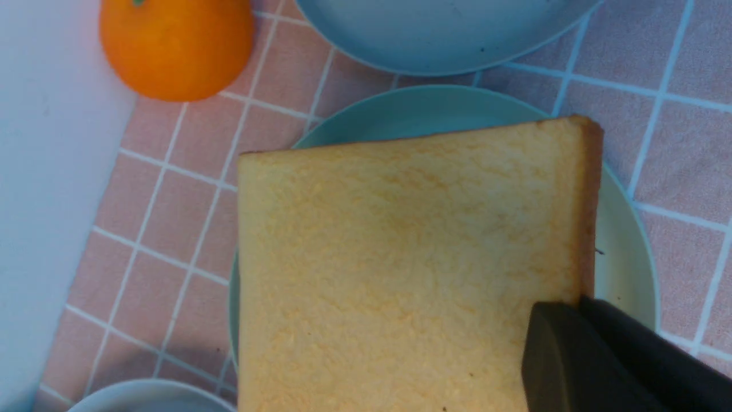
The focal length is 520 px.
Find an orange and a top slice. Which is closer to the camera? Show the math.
Orange: pixel (174, 46), depth ≈ 28.2 cm
Top slice: pixel (400, 269), depth ≈ 12.6 cm
Comparison: 12.6 < 28.2
Closer: top slice
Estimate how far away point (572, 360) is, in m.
0.088
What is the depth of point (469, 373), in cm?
11.9
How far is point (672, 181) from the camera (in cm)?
23.7
